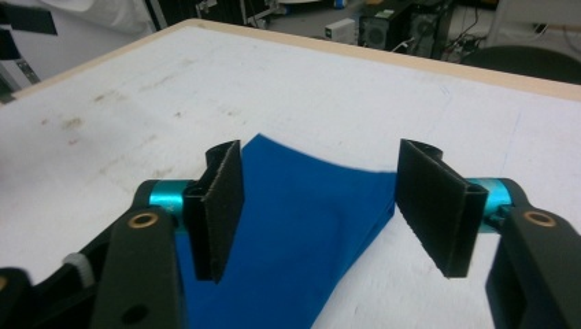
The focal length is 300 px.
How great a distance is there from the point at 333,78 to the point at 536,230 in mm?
389

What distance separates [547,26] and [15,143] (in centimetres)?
256.8

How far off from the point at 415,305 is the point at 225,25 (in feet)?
2.20

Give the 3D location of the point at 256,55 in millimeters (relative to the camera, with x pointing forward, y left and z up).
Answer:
(521, 57, 192)

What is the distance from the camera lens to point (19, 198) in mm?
320

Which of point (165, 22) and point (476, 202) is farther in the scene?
point (165, 22)

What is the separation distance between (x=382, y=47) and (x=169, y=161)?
1.50 meters

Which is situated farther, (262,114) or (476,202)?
(262,114)

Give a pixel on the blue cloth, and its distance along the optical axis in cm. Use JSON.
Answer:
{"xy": [302, 232], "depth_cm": 24.2}

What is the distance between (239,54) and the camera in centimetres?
53.4

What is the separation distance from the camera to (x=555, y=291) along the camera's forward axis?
5.0 cm

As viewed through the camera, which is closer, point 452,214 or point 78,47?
point 452,214

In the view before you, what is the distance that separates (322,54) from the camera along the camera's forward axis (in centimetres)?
49.1

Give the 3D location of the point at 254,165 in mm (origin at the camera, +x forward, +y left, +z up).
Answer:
(308, 36, 0)

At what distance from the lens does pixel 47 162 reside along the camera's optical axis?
361mm

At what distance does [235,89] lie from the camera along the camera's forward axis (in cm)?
44.0

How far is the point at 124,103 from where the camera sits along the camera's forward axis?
1.471 ft

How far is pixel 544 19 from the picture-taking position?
4.460 ft
